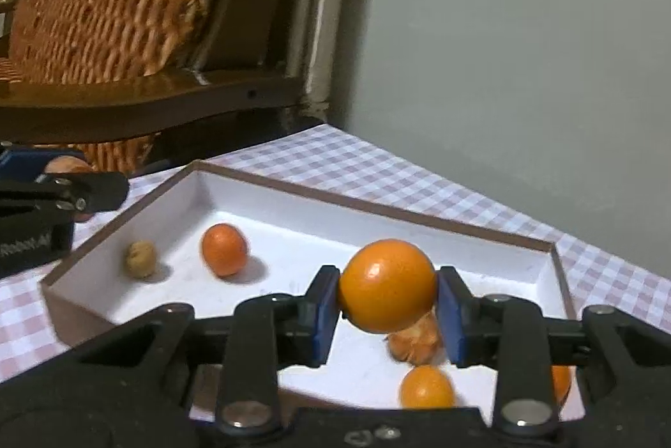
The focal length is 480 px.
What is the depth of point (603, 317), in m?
0.087
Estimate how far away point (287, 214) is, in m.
0.411
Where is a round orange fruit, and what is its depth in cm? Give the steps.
Pixel: (224, 245)
Endpoints: (210, 227), (239, 271)
Size in pixels = sqrt((239 - 210)^2 + (271 - 227)^2) = 53 px
Actual size ≈ 3.8 cm
Depth = focal length * actual size / size in pixels = 480 * 3.8 / 53 = 34.4 cm
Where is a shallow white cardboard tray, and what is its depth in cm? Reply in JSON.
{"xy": [298, 228], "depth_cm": 41.3}
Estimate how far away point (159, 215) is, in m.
0.356
